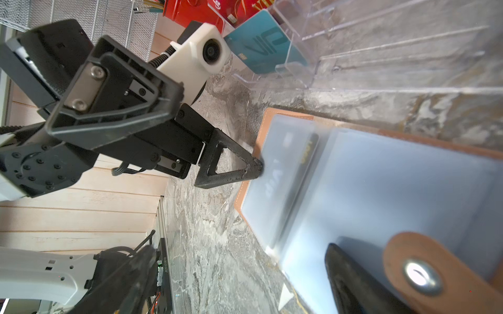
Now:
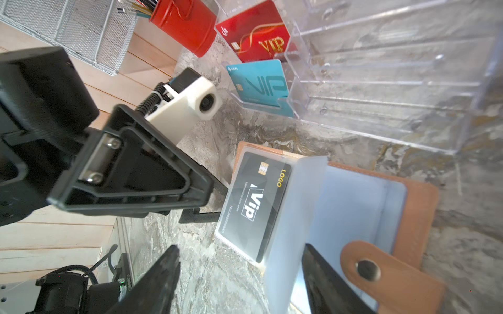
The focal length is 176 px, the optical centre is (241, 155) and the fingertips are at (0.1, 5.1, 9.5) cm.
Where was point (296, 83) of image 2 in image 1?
[297, 42]
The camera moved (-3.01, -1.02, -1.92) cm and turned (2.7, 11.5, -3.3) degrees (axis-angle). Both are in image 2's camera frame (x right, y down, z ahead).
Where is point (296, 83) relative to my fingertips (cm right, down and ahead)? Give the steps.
Match in image 1: (297, 42)
Lens distortion: small
With the camera's turn undone = (297, 42) rotated by (-2.7, -11.5, 3.3) degrees = (265, 60)
Disparity in x = 265 - 296 = -31 px
Pixels from centre = 265 - 241 = 24 px
Depth = (focal length * move right - pixels from centre * move ahead) / disparity = (176 * (-3.01) - 24 * (-1.92)) / (-31) = (-529.76 - (-46.08)) / (-31) = -483.68 / (-31) = 15.6 cm
Right of the camera ≈ 4.9 cm
Down from the camera ≈ -6.0 cm
From the fingertips = (right, down, depth) - fingertips = (4.9, -6.0, 15.6) - (0.1, 5.1, 9.5) = (4.8, -11.1, 6.1) cm
Between the fingers? no
